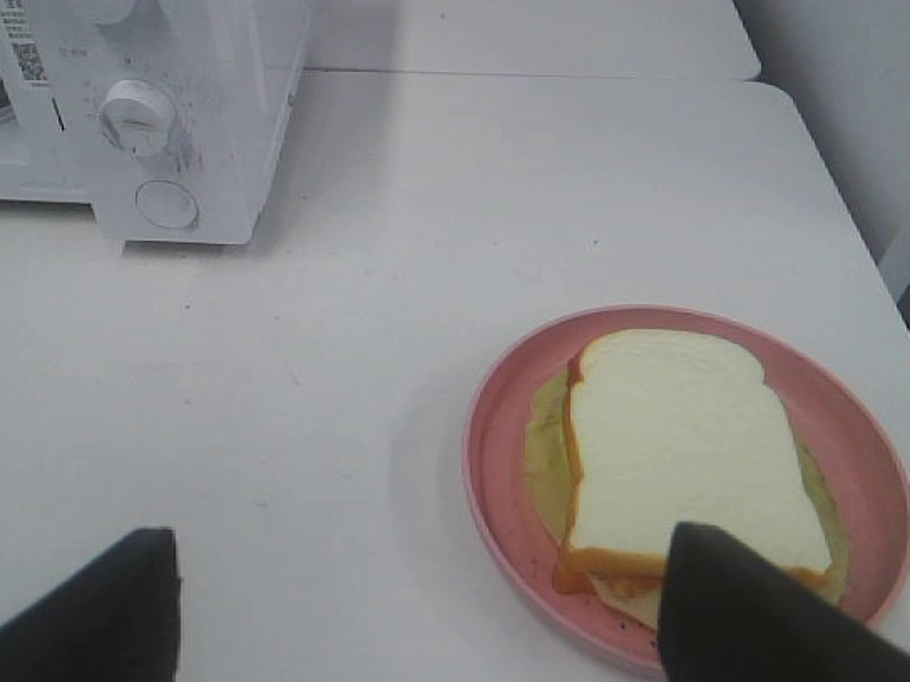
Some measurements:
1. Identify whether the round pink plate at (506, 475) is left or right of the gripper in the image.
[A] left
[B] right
B
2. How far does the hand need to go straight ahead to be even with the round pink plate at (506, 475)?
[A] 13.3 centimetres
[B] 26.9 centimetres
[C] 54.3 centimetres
B
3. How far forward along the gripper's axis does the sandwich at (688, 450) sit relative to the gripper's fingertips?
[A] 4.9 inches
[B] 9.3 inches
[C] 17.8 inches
B
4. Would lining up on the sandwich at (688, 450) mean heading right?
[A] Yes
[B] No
A
